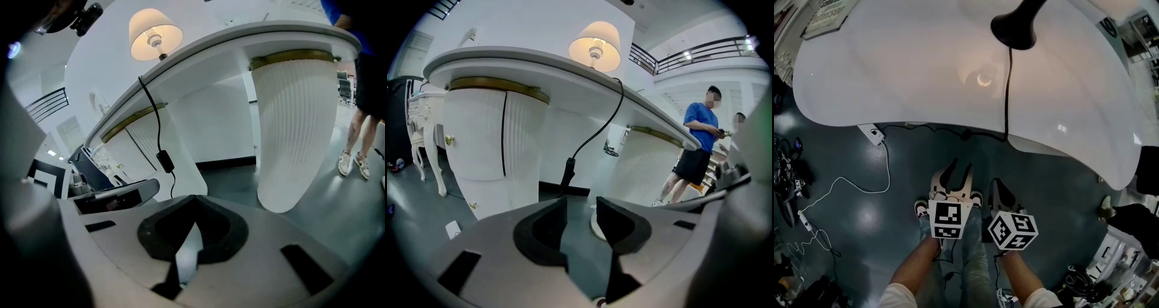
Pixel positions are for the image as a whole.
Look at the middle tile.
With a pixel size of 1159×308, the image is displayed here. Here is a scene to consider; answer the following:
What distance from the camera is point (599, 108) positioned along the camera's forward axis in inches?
11.75

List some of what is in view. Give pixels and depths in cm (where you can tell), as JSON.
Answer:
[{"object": "blue shirt", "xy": [702, 139]}, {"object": "white chair", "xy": [423, 129]}, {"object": "inline switch", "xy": [566, 172], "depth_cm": 15.5}]

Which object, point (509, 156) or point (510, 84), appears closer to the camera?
point (510, 84)

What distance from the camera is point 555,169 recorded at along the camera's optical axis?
0.759 m

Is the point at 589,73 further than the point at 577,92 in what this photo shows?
No

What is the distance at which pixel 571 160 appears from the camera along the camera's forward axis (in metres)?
0.156

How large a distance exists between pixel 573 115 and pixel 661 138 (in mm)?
552

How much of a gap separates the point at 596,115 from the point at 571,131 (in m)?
0.237

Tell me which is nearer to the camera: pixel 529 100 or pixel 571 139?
pixel 529 100

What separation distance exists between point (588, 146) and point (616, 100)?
57.2cm

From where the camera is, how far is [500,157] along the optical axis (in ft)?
0.638

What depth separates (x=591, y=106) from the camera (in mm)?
304

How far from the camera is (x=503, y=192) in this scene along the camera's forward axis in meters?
0.229

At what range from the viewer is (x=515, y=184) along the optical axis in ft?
0.853

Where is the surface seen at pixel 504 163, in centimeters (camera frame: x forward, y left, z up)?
(20.7, 21.1, -2.7)

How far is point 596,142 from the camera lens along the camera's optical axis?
0.728 meters

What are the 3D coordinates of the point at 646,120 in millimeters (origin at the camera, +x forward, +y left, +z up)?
(221, -191, 96)

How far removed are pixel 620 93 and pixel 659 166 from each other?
0.335 metres
